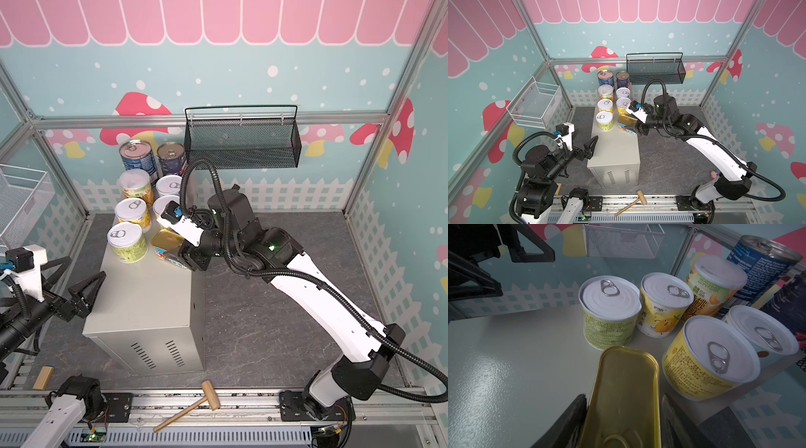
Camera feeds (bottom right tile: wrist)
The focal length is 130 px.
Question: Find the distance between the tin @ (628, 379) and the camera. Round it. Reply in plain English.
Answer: Its depth is about 4 inches.

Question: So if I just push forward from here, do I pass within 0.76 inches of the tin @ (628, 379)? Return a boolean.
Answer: True

